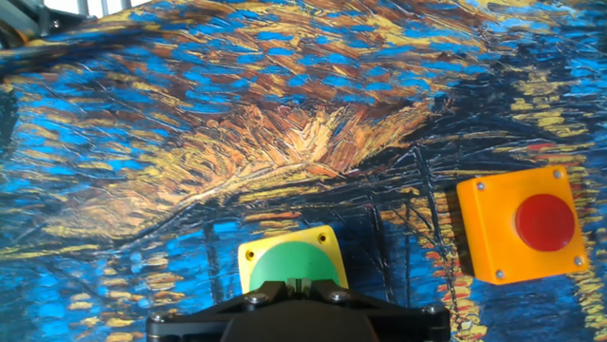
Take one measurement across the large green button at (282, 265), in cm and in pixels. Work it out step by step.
Actual span ≈ 5.1 cm
Endpoints: (255, 267), (331, 262)
Span in pixels = sqrt((331 - 255)^2 + (267 - 262)^2) = 76 px
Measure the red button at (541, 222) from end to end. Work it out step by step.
Actual span ≈ 4.0 cm
Endpoints: (515, 222), (574, 222)
Span in pixels = 574 - 515 = 59 px
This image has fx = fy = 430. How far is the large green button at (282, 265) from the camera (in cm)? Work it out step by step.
Depth = focal length * actual span / span in pixels = 430 * 5.1 / 76 = 28.9 cm
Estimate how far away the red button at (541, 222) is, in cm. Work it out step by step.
Depth = focal length * actual span / span in pixels = 430 * 4.0 / 59 = 29.2 cm
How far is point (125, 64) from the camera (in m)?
0.392
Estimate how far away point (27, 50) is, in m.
0.364
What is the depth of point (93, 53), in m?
0.392
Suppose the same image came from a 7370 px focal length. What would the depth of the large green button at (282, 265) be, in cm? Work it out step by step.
Depth = focal length * actual span / span in pixels = 7370 * 5.1 / 76 = 494.6 cm
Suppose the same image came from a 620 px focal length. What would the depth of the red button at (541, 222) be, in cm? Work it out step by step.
Depth = focal length * actual span / span in pixels = 620 * 4.0 / 59 = 42.0 cm
